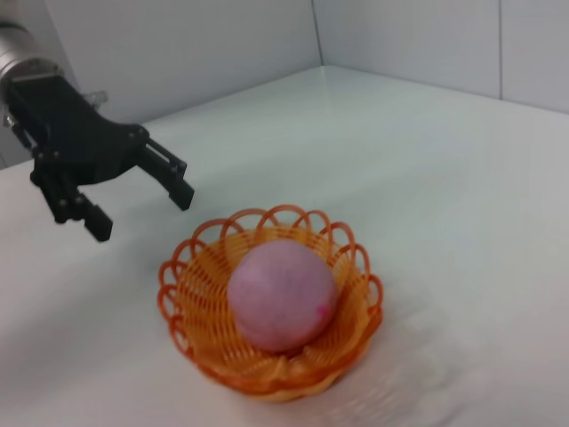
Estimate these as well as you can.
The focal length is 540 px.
Given 800 mm, is the point at (x=496, y=290) nearer the camera than that? Format: JSON Answer: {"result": true}
Looking at this photo, what's the depth of the point at (x=46, y=245)? Measure in millimetres. Format: JSON Answer: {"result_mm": 507}
Is the point at (x=76, y=59) more in the foreground than the point at (x=520, y=350)? Format: JSON Answer: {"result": false}
So is the point at (x=447, y=388) further from the camera than 500 mm, would you say? Format: JSON Answer: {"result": false}
